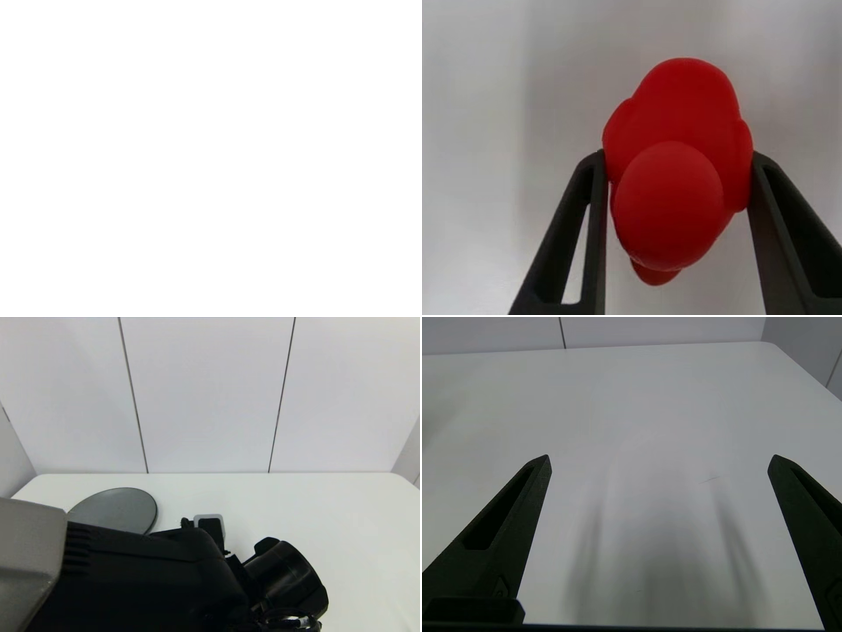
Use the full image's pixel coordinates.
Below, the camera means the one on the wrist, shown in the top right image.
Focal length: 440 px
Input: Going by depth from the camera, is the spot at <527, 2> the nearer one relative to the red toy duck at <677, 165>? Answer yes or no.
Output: no
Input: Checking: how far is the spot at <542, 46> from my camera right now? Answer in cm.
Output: ~16.2 centimetres
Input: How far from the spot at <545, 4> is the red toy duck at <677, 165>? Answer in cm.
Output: ~9.7 centimetres
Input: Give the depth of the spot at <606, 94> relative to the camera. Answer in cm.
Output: ~15.9 centimetres
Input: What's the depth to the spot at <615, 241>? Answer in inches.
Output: ~6.1 inches
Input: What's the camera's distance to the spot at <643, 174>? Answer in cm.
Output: ~9.8 centimetres
